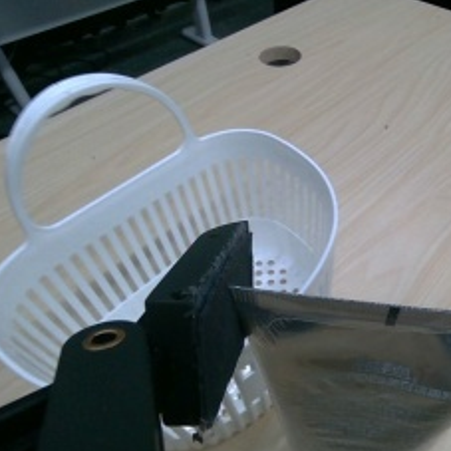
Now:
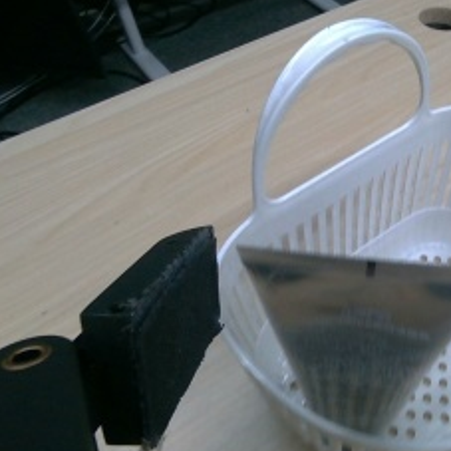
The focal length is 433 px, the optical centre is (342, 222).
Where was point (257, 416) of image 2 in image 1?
hidden
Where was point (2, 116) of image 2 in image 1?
out of view
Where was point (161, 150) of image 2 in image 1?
[5, 203]
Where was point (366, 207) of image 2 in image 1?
[164, 224]
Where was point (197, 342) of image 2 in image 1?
on the gripper
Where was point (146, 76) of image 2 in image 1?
hidden
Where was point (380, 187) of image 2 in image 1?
[172, 206]
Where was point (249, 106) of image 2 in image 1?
[95, 153]
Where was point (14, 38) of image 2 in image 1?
out of view
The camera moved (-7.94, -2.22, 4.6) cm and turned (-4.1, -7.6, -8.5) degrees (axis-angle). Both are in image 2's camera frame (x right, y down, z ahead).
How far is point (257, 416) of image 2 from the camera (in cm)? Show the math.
In image 1: hidden, so can't triangulate
Depth by eye ≈ 21.4 cm
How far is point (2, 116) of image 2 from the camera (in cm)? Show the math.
In image 1: out of view, so can't triangulate
Depth by eye ≈ 135.1 cm
